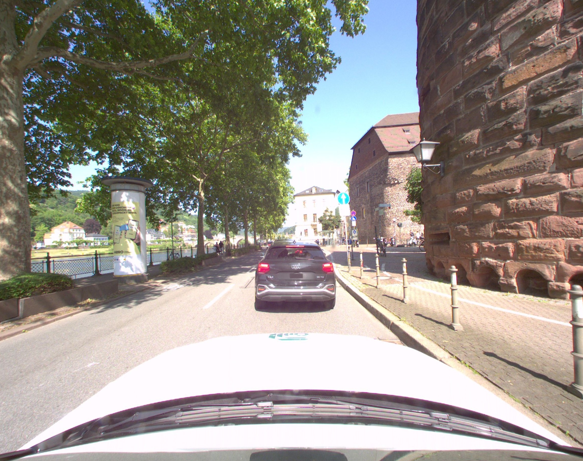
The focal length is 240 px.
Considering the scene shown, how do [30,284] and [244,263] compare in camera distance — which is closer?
[30,284]

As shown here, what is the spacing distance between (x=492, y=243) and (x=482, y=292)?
3.57 ft

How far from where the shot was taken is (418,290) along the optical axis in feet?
19.3

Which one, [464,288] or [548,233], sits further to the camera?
[464,288]

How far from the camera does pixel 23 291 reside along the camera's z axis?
5.22 meters

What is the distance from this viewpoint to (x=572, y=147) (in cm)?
448

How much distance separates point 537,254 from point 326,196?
65.0 meters

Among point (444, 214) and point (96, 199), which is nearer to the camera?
point (444, 214)

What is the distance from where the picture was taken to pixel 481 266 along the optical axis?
5.75 m

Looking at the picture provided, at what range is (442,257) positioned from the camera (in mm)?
6919

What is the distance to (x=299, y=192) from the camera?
71152 mm

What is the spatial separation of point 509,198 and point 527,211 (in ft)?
1.32

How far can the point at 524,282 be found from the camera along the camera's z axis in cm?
532

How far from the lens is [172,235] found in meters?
20.0

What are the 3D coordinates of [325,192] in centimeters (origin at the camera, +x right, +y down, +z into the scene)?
(927, -1027, 6876)

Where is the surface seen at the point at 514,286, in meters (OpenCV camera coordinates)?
(4.63, 1.16, 5.18)

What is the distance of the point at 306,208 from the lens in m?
69.4

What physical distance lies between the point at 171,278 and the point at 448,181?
1146 centimetres

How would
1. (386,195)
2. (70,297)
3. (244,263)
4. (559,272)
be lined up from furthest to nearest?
1. (386,195)
2. (244,263)
3. (70,297)
4. (559,272)

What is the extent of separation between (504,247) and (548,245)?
0.67m

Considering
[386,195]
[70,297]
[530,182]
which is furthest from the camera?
[386,195]

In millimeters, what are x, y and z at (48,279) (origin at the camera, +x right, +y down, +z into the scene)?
(-5948, 1190, 5778)

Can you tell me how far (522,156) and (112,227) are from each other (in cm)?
1287
